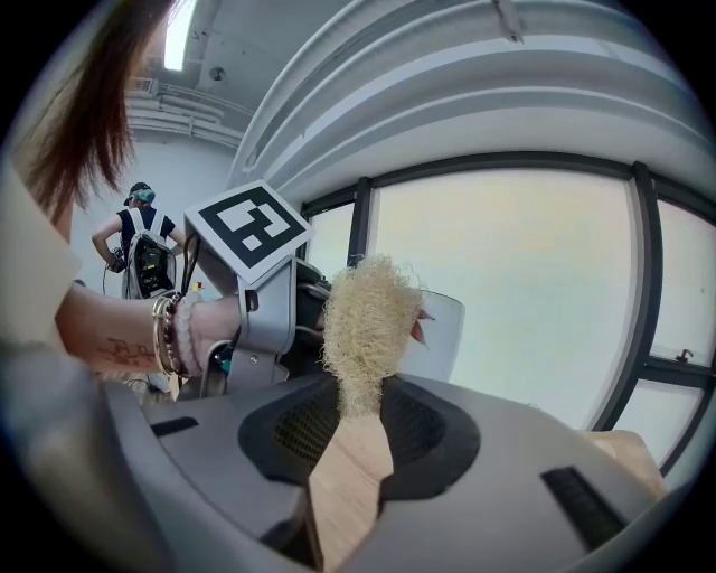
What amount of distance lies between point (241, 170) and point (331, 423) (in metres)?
2.175

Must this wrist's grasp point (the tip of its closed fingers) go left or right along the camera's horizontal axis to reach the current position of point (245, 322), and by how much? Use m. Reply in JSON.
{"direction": "left", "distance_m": 0.056}

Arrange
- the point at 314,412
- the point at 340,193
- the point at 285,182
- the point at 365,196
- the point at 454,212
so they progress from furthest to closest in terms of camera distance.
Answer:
the point at 285,182
the point at 340,193
the point at 365,196
the point at 454,212
the point at 314,412

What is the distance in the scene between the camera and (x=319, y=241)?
63.44 inches

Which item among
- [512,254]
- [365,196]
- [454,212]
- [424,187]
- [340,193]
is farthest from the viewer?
[340,193]

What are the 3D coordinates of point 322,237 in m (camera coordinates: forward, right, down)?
(1.571, -0.350, -0.494)

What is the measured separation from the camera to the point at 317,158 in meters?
1.115

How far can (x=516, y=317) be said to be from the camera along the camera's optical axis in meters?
0.611

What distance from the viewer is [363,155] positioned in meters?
0.856

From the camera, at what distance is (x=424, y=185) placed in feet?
3.012

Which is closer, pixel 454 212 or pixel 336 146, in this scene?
pixel 454 212

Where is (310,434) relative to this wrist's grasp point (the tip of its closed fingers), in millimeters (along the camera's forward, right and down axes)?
(-36, -19, 24)

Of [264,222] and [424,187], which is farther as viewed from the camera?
[424,187]

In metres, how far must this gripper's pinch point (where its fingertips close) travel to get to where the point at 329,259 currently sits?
1.450

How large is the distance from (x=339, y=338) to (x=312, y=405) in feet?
0.137

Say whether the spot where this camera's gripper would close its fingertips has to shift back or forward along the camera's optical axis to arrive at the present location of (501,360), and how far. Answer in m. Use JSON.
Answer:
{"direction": "forward", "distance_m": 0.534}

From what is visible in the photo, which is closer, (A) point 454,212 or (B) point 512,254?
(B) point 512,254

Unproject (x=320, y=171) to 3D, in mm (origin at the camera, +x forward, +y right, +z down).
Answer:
(1082, -284, -863)

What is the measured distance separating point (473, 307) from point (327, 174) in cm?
130.6

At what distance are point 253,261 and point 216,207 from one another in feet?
0.156

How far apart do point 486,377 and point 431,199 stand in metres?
1.031

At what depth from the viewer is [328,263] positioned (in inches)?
59.49

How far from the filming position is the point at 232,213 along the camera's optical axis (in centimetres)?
8.8

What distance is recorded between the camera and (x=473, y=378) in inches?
28.54

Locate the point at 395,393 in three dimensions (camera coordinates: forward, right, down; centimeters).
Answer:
(8.5, 2.0, 5.9)

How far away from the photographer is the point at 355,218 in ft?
3.894

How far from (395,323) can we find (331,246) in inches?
57.40
